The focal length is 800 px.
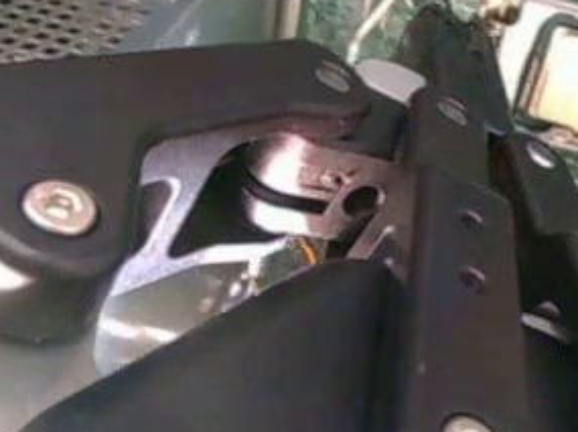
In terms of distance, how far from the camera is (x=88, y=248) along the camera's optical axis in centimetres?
7.2

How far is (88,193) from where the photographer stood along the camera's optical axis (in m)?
0.077

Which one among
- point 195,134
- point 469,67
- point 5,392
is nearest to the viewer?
point 5,392

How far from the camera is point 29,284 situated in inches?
2.77

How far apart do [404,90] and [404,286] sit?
0.054m

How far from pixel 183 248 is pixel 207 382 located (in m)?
0.037

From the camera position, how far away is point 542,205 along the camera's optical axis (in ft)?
0.362

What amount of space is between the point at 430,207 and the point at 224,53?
3.5 cm

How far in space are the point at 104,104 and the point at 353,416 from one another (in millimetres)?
42

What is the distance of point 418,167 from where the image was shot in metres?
0.101

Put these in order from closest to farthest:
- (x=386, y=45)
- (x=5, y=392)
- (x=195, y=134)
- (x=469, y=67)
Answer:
(x=5, y=392), (x=195, y=134), (x=469, y=67), (x=386, y=45)

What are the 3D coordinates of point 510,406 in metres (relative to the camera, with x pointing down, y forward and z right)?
(0.016, 0.070, 0.019)

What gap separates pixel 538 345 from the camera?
91 millimetres

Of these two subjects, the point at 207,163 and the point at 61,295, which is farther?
the point at 207,163

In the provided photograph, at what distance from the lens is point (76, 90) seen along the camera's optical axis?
88 mm

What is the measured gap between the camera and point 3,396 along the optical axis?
2.79 inches

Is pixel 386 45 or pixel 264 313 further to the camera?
pixel 386 45

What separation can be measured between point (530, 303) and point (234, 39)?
0.423ft

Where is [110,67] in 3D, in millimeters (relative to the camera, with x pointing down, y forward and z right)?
(-17, 94, -20)

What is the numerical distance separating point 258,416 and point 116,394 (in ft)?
0.038

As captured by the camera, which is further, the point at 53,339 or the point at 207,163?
the point at 207,163

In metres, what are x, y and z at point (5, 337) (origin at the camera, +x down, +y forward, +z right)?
(0.010, 0.075, -0.024)

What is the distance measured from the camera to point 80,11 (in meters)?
0.165
